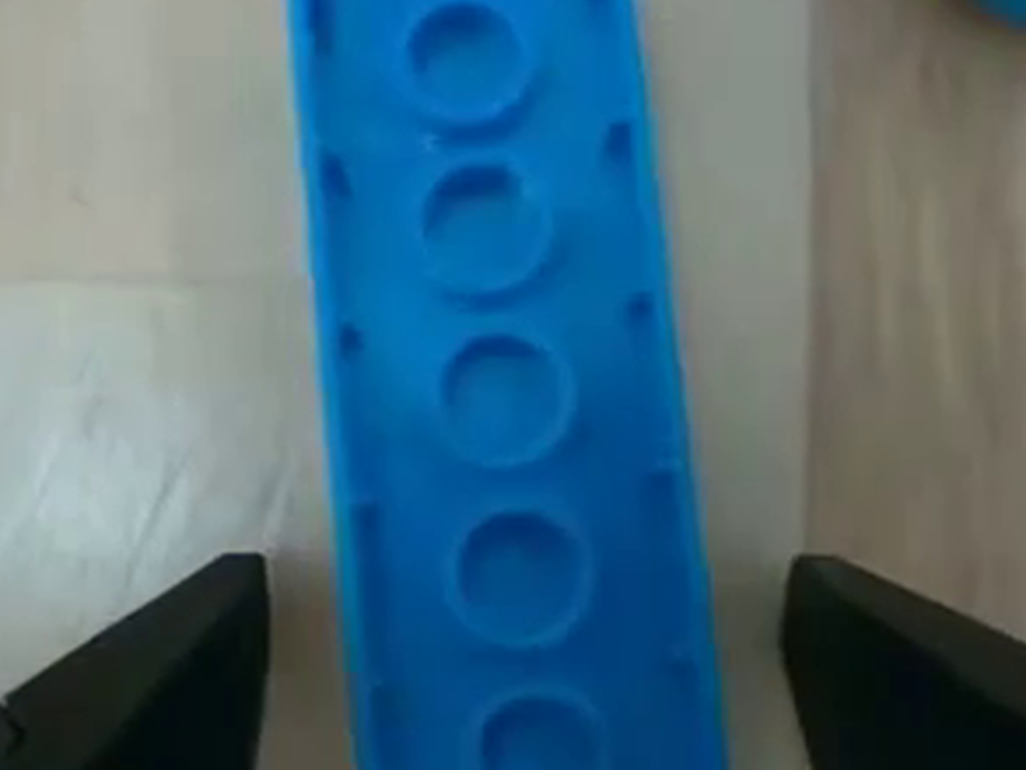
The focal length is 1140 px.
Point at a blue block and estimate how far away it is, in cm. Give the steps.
Position in the image: (516, 516)
Edges: (330, 436), (682, 401)
Size in the image = sqrt((682 - 330)**2 + (436 - 401)**2) = 354 px
Physical size ~ 3.1 cm
Depth = focal length * physical size / size in the image = 1140 * 3.1 / 354 = 10.0 cm
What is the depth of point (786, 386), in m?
0.114
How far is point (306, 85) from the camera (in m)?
0.103
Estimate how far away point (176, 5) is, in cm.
12.0
